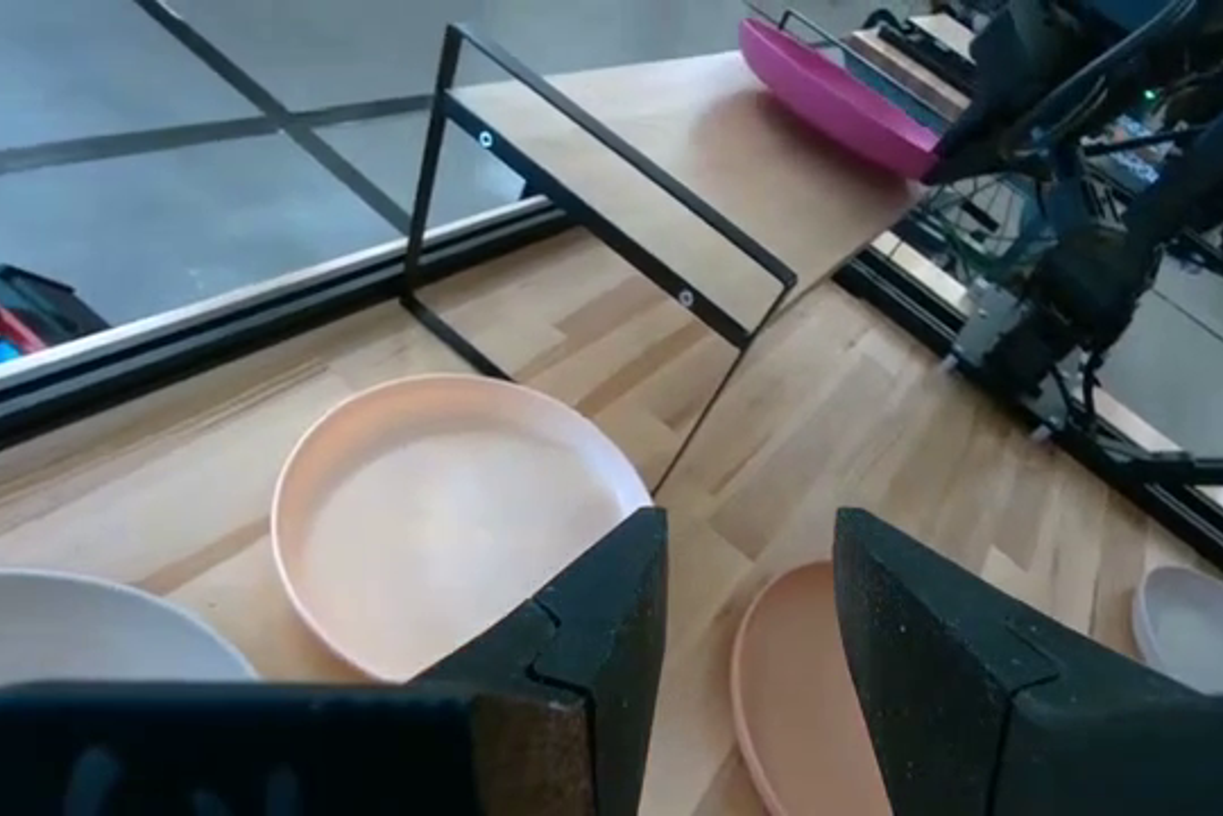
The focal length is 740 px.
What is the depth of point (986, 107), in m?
0.441
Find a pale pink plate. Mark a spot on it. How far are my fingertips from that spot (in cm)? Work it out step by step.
Where the fingertips would meet: at (761, 543), depth ≈ 11.0 cm
Pale pink plate: at (454, 486), depth ≈ 38.7 cm
Forward = object depth − fingertip depth = 38.7 − 11.0 = 27.7 cm
Right of the fingertips ≈ -13.7 cm
Down from the fingertips ≈ 1.9 cm
Straight-line distance = √(forward² + right² + down²) = √(27.7² + (-13.7)² + 1.9²) = 31.0 cm
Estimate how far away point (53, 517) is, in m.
0.296
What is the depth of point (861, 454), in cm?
56.0
